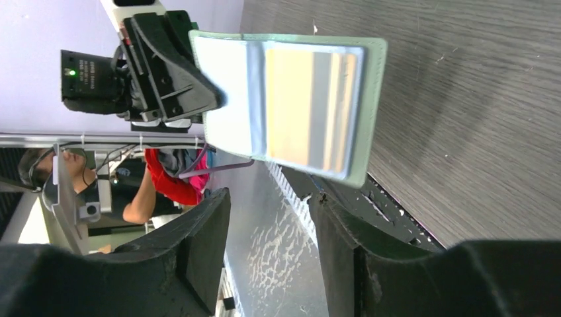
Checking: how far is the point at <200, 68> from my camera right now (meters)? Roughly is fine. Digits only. 0.23
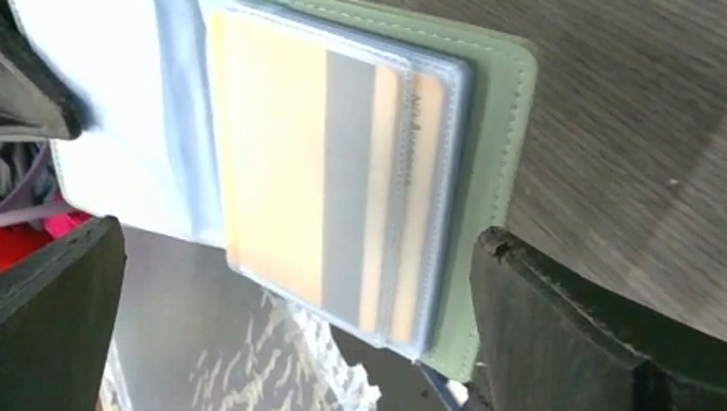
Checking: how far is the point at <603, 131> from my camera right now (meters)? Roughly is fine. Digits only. 0.21
